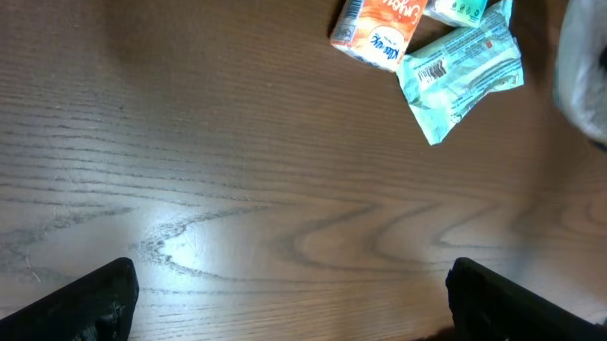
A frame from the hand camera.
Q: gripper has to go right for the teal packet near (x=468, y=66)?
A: Yes
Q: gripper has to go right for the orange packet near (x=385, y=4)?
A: Yes
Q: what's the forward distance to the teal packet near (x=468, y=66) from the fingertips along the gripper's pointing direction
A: ~0.203m
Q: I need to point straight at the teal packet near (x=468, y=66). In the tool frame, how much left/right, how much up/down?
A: 0.148m to the right; 0.026m up
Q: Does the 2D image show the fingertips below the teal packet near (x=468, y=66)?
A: Yes
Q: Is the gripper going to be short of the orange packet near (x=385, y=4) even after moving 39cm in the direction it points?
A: No
